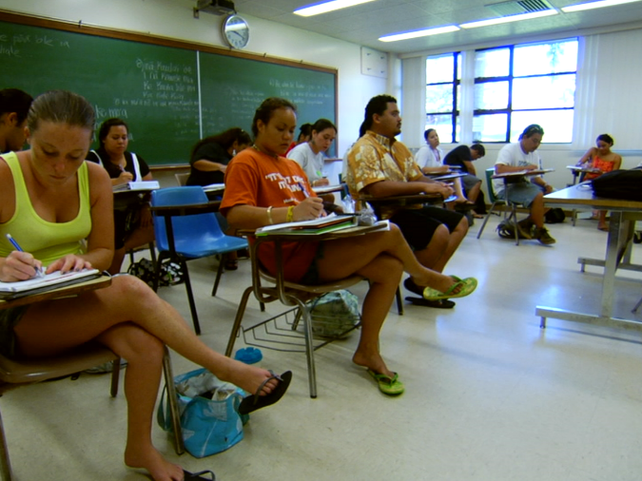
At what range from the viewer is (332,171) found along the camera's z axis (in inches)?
287

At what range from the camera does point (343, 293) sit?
257 centimetres

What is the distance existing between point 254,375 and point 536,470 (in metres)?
0.90

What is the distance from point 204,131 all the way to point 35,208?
4.00 m

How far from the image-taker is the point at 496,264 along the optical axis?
13.4 feet

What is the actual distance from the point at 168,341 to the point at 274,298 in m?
0.70

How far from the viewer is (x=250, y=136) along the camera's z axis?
4787 mm

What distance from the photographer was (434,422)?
5.59 feet

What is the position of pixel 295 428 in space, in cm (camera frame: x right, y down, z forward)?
(-9, 66, 166)

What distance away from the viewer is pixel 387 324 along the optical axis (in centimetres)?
268

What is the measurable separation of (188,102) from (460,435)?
433 centimetres

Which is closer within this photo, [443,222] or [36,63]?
[443,222]

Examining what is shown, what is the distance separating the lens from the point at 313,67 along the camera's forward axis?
21.4ft

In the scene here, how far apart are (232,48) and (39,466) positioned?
486 cm

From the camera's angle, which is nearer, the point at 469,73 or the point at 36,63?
the point at 36,63

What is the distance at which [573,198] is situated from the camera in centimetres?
238

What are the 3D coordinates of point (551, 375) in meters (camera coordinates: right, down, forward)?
(0.99, 0.58, 2.08)

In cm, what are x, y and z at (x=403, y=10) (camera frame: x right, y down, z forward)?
(99, -278, 575)

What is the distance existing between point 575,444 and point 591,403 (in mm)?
329

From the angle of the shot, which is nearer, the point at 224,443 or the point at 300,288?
the point at 224,443

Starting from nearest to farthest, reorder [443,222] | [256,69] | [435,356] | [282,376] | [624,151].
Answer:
1. [282,376]
2. [435,356]
3. [443,222]
4. [256,69]
5. [624,151]

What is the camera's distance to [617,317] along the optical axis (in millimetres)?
2750

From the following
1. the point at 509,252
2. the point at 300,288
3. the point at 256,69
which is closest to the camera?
the point at 300,288
